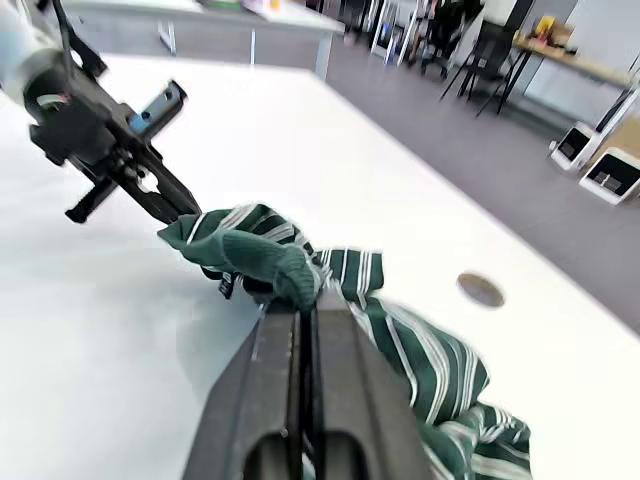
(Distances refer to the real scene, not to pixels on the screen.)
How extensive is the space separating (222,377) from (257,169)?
40.1 centimetres

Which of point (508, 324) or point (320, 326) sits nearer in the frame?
point (320, 326)

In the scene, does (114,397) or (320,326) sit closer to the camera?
(320,326)

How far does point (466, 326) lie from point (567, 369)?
0.10m

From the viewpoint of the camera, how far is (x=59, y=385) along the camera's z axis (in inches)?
7.71

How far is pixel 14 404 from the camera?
183 millimetres

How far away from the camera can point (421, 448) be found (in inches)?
2.01

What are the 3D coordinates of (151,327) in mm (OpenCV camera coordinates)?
(-129, 53, 235)

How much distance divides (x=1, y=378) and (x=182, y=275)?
13.1 centimetres

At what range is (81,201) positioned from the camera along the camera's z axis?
0.23 meters

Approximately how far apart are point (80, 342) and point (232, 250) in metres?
0.19

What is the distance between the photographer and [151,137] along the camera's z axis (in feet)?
0.75

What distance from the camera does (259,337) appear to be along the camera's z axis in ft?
0.23

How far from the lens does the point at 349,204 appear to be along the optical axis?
413 mm

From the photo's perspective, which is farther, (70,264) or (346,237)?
(346,237)

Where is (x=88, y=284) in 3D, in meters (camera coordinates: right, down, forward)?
(-0.187, 0.020, 0.248)

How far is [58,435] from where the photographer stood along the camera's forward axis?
0.584 feet
